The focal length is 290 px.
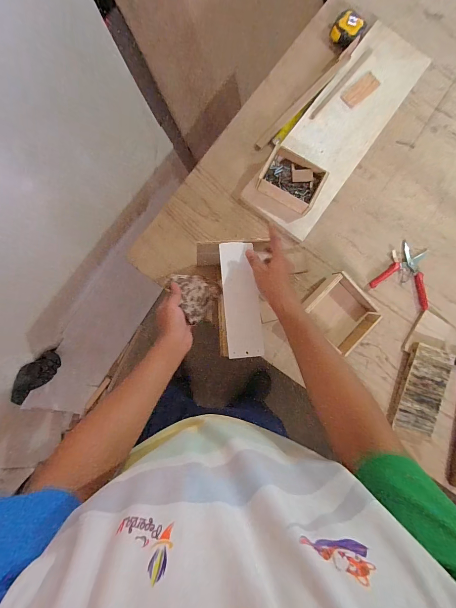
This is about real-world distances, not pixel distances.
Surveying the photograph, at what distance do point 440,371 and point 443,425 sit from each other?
0.131m

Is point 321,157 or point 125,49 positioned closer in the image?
point 321,157

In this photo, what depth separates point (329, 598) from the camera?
18.6cm

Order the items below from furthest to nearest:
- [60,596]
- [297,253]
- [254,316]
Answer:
[297,253]
[254,316]
[60,596]

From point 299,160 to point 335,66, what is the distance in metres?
0.319

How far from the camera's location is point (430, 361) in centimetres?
71.2

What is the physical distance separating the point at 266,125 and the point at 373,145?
292 millimetres

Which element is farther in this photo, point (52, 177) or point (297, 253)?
point (52, 177)

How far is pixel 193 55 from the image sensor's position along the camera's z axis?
115.5cm

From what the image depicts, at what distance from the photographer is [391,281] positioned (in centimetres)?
75.1

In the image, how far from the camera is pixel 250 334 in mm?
548

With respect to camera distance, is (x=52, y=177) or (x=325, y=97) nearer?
(x=325, y=97)

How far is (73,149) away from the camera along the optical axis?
36.71 inches

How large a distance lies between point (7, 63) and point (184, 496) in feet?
3.366

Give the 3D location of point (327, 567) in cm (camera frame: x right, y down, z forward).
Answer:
(7.0, 18.4, 20.6)

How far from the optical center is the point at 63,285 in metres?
1.064

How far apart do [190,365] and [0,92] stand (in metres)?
0.837

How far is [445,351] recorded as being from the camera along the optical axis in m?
0.725

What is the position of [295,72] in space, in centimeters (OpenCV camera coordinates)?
(18.0, -62.3, 79.0)

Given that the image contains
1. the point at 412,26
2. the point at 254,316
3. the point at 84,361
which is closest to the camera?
the point at 254,316

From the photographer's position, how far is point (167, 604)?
177 millimetres

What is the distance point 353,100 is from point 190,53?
74.8cm

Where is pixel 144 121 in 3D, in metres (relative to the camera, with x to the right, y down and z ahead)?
(-0.297, -0.651, 1.048)
